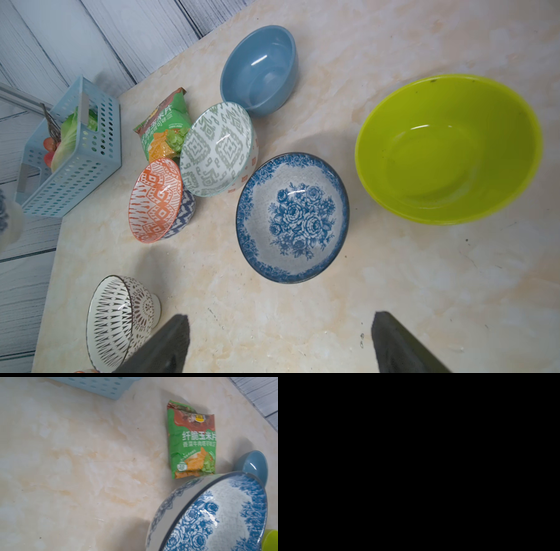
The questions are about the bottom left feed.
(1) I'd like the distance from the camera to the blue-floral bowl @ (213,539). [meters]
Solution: 0.14
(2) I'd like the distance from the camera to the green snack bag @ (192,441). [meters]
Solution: 0.30
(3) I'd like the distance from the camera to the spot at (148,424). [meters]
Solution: 0.31
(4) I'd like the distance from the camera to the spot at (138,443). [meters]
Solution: 0.30
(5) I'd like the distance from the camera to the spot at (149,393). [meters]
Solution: 0.32
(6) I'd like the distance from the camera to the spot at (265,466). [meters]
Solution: 0.40
